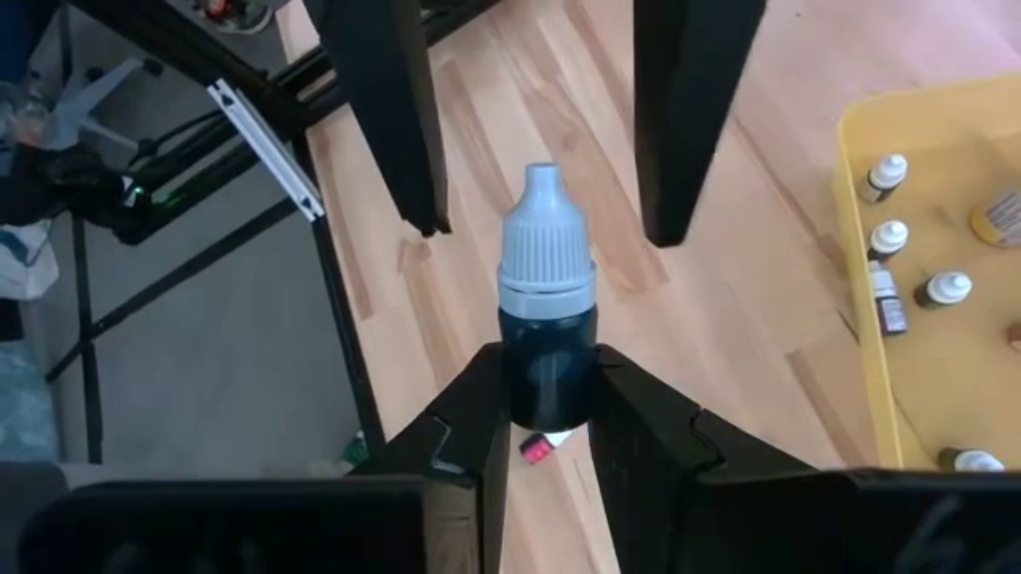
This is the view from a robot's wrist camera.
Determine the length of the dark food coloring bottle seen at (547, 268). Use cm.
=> 4.7 cm
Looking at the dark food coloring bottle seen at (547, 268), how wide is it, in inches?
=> 0.6 in
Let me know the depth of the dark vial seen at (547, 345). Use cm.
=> 8.9 cm
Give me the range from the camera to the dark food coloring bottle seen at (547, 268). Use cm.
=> 8.5 cm
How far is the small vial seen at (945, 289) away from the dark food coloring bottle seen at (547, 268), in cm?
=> 32.6 cm
